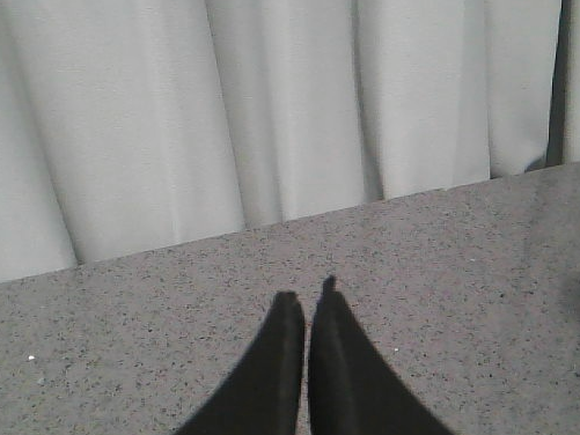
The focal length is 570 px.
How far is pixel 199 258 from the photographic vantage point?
1.751 feet

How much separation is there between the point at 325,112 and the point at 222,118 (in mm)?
104

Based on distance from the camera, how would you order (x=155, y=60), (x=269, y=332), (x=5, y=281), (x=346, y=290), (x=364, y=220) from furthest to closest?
(x=364, y=220)
(x=5, y=281)
(x=346, y=290)
(x=155, y=60)
(x=269, y=332)

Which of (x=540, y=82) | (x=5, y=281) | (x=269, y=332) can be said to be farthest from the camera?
(x=540, y=82)

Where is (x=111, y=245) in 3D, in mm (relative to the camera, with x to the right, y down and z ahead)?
(-173, 27, 567)

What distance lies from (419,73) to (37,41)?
34.1 centimetres

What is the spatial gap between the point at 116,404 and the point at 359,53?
0.372 meters

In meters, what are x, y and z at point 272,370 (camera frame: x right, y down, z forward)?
(-0.002, 0.022, 0.083)

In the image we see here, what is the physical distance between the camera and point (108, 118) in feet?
1.643

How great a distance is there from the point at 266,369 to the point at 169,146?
1.414 ft

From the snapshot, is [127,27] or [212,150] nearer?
[127,27]

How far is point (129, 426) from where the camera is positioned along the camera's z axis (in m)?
0.385

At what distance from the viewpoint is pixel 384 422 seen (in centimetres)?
7.1

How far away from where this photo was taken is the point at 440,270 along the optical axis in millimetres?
500

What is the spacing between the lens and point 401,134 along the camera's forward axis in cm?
57.9

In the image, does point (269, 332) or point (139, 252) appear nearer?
point (269, 332)

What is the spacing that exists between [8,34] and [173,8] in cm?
13.3

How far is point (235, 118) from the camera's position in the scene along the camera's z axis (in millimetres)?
538

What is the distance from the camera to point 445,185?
0.621 meters

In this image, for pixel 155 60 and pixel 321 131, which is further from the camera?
pixel 321 131

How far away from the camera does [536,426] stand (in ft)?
1.201

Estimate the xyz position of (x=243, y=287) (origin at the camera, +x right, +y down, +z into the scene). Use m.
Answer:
(-0.039, 0.059, 0.495)

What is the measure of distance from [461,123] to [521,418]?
0.308 metres
